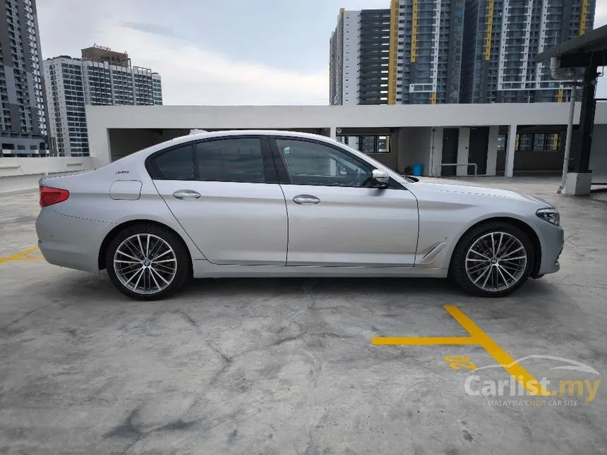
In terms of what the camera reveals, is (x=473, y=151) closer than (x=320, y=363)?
No

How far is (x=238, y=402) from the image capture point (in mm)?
2285

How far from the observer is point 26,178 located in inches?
664

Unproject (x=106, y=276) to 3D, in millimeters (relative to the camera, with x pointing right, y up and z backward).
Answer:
(-2365, -584, -4832)

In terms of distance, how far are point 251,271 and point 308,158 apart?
1.24 meters

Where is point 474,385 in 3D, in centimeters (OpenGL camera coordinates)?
(104, -96, -246)

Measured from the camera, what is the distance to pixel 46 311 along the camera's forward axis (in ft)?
12.1

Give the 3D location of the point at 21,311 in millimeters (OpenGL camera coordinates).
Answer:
(-2572, -766, -3676)

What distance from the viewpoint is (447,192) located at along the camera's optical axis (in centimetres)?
391

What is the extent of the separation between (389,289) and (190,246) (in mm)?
2111

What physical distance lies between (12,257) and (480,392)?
621cm

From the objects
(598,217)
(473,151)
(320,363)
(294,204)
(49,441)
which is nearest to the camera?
(49,441)

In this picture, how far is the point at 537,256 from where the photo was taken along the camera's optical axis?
3.99 metres

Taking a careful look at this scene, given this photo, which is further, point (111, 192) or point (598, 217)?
point (598, 217)

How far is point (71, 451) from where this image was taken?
6.22 feet

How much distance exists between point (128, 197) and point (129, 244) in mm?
441

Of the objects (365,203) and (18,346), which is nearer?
(18,346)

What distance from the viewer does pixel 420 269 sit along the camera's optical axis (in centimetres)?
393

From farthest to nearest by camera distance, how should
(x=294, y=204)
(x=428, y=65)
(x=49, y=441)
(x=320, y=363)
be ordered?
(x=428, y=65) → (x=294, y=204) → (x=320, y=363) → (x=49, y=441)

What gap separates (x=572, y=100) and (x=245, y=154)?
15082 mm

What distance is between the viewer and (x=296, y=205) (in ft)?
12.4

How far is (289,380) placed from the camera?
2.51 metres

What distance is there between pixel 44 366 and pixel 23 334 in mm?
711
